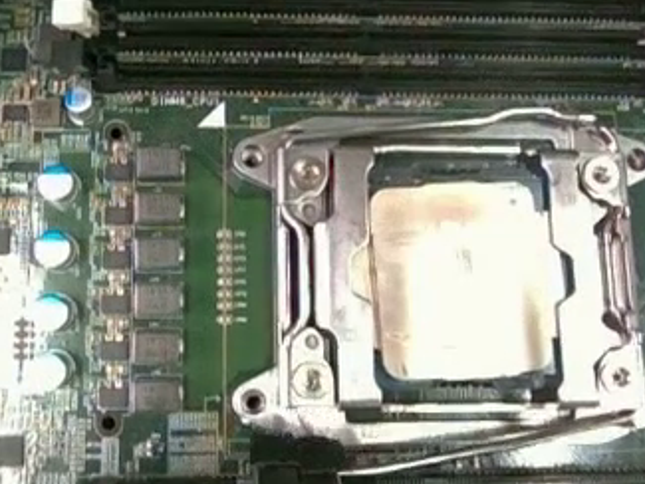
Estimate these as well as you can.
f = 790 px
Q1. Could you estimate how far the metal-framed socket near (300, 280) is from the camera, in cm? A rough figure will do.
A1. 18 cm

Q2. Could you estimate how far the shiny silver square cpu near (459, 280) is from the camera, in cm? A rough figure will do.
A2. 18 cm

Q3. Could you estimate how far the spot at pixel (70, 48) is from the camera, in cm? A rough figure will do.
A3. 17 cm

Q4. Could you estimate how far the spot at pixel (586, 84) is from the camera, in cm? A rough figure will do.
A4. 20 cm

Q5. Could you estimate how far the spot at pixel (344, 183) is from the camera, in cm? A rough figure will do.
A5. 18 cm

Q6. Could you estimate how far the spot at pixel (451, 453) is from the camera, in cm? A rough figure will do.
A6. 18 cm

